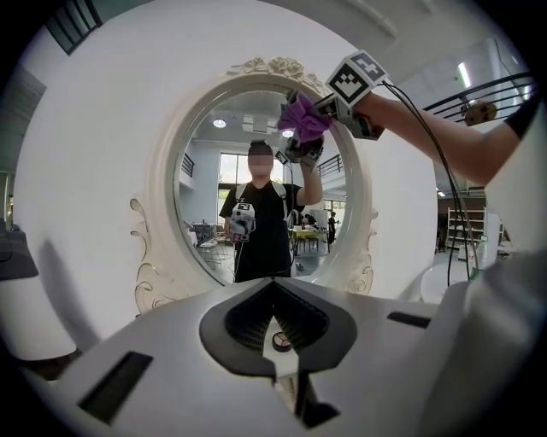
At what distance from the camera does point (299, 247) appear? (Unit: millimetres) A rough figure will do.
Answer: 3781 mm
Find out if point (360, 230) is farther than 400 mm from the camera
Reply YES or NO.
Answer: NO
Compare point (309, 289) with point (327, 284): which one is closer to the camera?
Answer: Point (309, 289)
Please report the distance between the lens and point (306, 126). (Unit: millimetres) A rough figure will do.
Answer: 284 mm
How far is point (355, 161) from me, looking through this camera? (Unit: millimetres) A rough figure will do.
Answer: 294 mm
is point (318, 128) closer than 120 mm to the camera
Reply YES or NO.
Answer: NO
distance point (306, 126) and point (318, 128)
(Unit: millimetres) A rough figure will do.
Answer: 31 mm
